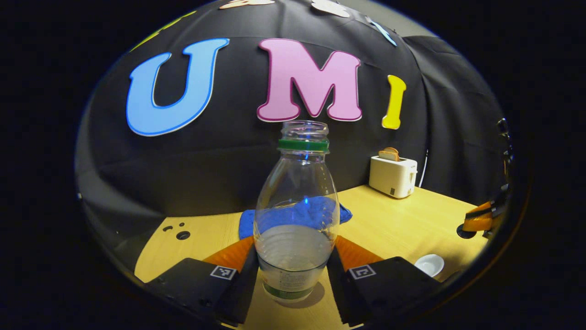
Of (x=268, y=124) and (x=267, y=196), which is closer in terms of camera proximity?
(x=267, y=196)

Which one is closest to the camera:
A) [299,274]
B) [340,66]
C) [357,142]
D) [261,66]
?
[299,274]

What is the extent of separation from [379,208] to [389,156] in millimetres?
231

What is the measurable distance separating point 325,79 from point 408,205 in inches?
21.15

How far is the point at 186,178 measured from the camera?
298mm

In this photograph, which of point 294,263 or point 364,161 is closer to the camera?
point 294,263

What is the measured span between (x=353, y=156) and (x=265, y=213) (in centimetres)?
44.6

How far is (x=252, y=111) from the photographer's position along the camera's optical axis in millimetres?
300

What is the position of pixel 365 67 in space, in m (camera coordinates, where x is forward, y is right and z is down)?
(0.345, 0.255, -0.395)

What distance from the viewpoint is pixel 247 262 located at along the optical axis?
0.074m

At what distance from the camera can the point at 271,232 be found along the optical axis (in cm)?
7.8

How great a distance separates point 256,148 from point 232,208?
21.0 centimetres

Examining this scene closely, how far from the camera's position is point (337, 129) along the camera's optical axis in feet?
1.303

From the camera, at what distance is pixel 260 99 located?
0.294 meters

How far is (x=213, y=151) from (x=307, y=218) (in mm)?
307

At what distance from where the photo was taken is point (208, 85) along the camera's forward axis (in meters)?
0.235

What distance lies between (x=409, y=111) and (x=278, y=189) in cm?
79.1

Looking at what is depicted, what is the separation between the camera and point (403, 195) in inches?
16.55

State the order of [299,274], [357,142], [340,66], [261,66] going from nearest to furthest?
1. [299,274]
2. [261,66]
3. [340,66]
4. [357,142]

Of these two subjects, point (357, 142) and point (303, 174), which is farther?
point (357, 142)

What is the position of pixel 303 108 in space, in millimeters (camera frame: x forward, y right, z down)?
(338, 26, -166)

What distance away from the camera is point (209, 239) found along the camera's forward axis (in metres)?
0.282

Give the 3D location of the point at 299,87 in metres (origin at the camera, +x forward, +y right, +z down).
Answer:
(0.310, 0.017, -0.222)
